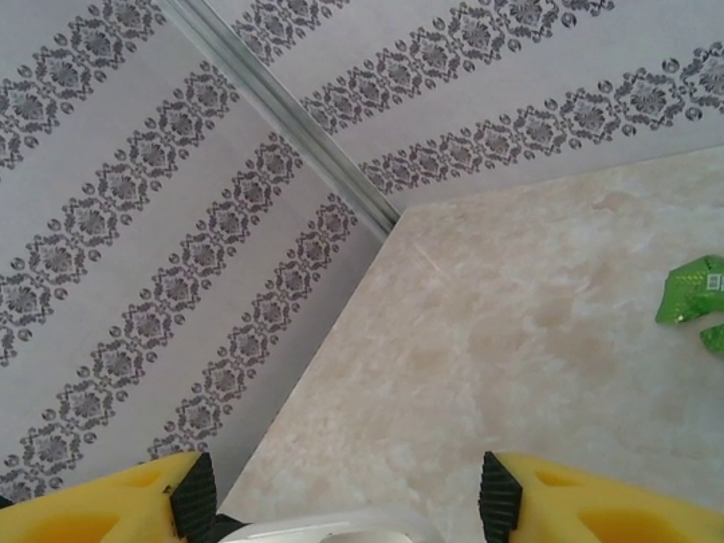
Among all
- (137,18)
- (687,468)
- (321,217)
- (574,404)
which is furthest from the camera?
(321,217)

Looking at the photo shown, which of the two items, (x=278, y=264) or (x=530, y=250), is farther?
(x=278, y=264)

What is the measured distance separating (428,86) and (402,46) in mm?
57

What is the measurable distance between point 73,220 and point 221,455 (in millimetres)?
368

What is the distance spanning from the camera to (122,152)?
0.663m

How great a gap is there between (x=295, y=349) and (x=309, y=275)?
0.380ft

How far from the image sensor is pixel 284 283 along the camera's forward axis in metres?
0.797

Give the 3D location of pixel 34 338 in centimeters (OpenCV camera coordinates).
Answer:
(-38.2, 7.8, 59.7)

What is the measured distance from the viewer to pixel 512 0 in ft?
1.632

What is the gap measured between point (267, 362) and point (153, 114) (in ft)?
1.239

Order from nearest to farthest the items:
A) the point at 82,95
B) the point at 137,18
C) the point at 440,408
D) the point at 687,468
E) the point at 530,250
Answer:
the point at 687,468, the point at 440,408, the point at 530,250, the point at 82,95, the point at 137,18

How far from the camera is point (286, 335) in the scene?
795mm

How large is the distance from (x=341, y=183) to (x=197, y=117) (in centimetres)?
24.3

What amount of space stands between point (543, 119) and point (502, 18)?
0.407 ft

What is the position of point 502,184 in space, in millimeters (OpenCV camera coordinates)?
(185, -115, 706)

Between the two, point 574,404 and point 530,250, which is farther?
point 530,250

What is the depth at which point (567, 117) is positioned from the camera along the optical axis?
570 millimetres

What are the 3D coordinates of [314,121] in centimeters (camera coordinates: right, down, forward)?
(-7.3, -22.8, 80.2)

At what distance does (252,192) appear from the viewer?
77.0 centimetres

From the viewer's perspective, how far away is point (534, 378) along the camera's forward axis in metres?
0.472

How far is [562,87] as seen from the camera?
1.788 ft

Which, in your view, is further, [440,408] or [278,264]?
[278,264]

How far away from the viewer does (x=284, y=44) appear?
700 mm
